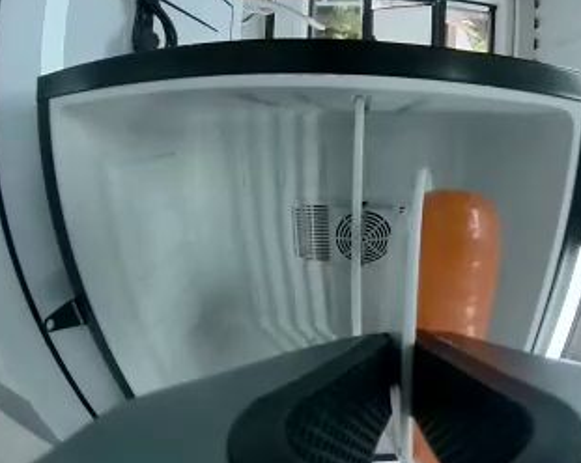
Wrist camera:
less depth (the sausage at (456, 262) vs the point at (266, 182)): sausage at (456, 262)
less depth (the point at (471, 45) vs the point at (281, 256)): point at (281, 256)
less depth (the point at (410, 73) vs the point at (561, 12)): point at (410, 73)
